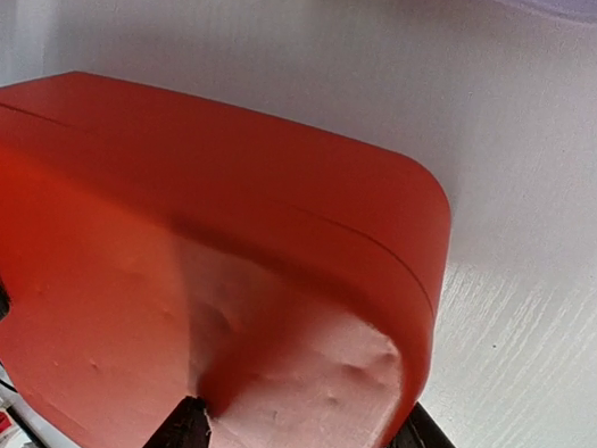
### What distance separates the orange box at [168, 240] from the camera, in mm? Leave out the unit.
71

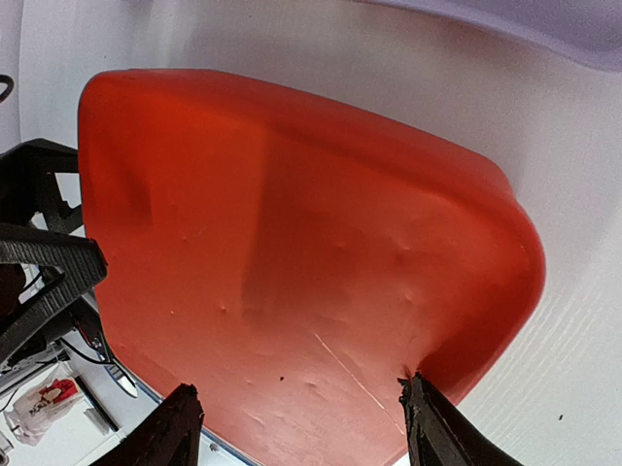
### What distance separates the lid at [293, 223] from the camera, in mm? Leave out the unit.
91

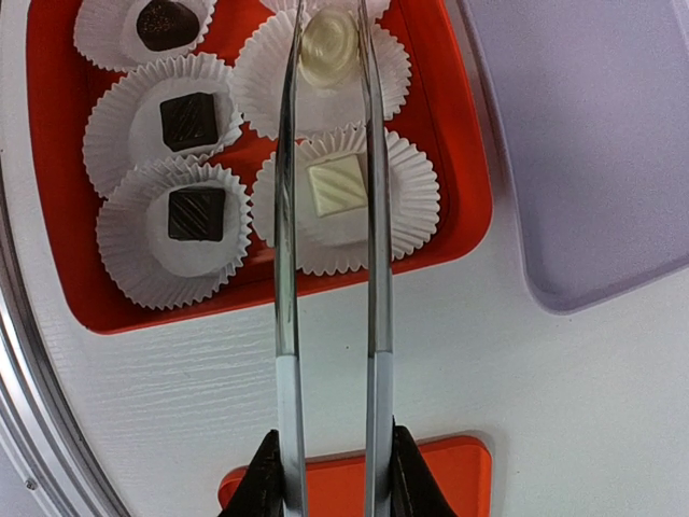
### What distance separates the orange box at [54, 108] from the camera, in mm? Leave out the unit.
135

